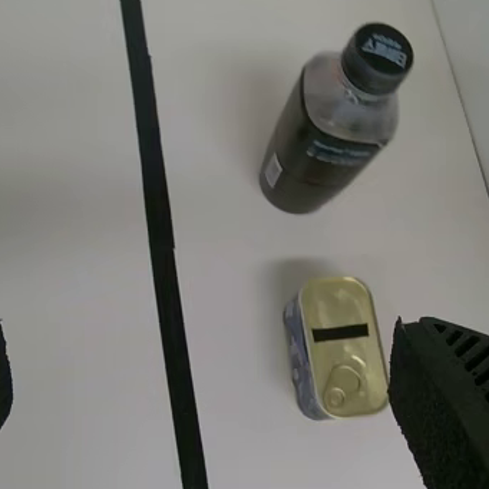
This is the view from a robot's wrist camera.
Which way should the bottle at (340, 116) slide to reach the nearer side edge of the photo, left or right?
right

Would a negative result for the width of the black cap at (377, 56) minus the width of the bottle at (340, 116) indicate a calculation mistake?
no

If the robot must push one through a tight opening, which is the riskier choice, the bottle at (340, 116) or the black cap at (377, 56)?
the bottle

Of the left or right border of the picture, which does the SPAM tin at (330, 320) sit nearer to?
right

